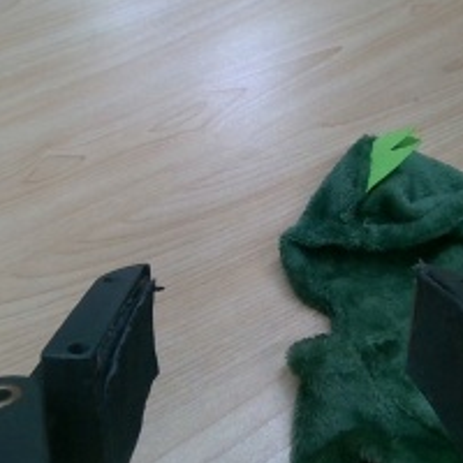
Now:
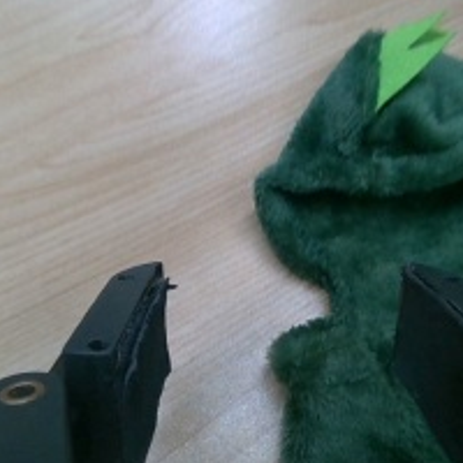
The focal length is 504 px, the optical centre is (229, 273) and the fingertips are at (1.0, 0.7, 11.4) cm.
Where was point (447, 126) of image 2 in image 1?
[416, 204]
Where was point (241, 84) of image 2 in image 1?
[271, 168]
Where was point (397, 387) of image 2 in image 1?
[375, 379]
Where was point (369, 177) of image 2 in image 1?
[361, 237]
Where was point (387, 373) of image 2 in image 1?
[371, 369]
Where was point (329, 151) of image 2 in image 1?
[333, 218]
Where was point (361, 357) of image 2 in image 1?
[350, 356]
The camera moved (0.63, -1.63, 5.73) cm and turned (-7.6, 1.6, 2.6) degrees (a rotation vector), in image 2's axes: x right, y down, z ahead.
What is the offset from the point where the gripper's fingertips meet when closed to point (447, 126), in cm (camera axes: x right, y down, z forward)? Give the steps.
In image 1: (416, 204)
Lens distortion: small
With the camera's turn undone = (416, 204) rotated by (7.6, -1.6, -2.6) degrees = (400, 127)
Parallax in x = 400 - 447 = -47 px
Pixels from centre = 400 - 229 = 171 px
Depth = (focal length * move right - pixels from centre * move ahead) / parallax = (504 * 0.63 - 171 * 5.73) / (-47) = (317.52 - 979.83) / (-47) = -662.31 / (-47) = 14.1 cm
Right of the camera = (x - centre x) * depth / focal length = (447 - 229) * 14.1 / 504 = 6.1 cm
Down from the camera = (y - centre y) * depth / focal length = (126 - 273) * 14.1 / 504 = -4.1 cm
From the fingertips = (right, down, depth) - fingertips = (6.1, -4.1, 14.1) - (1.0, 0.7, 11.4) = (5.1, -4.8, 2.7) cm
Between the fingers? no
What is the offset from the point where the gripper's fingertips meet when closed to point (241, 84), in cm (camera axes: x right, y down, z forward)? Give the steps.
In image 1: (271, 168)
Lens distortion: small, but the point shifts too little to triangulate reliably
Estimated depth ≈ 18.5 cm
Right of the camera = (x - centre x) * depth / focal length = (241 - 229) * 18.5 / 504 = 0.4 cm
Down from the camera = (y - centre y) * depth / focal length = (84 - 273) * 18.5 / 504 = -6.9 cm
From the fingertips = (right, down, depth) - fingertips = (0.4, -6.9, 18.5) - (1.0, 0.7, 11.4) = (-0.6, -7.6, 7.1) cm
Between the fingers? no
